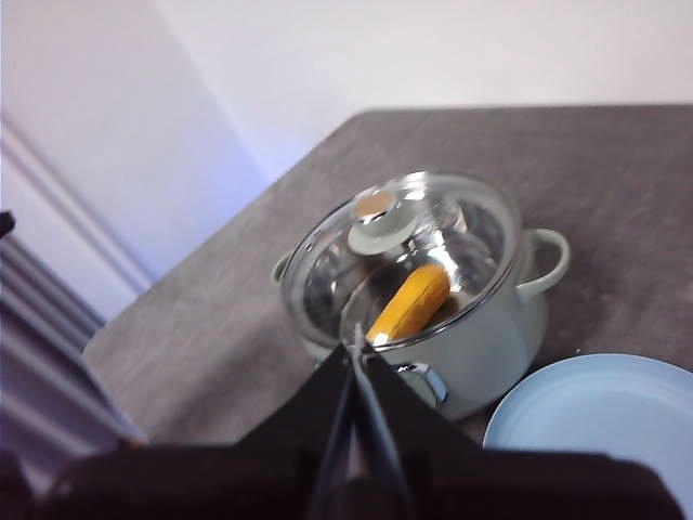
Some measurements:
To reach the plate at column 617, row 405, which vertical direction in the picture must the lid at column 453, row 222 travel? down
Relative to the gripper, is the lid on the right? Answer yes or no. yes
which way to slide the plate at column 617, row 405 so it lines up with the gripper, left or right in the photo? left
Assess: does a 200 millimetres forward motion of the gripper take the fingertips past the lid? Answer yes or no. no
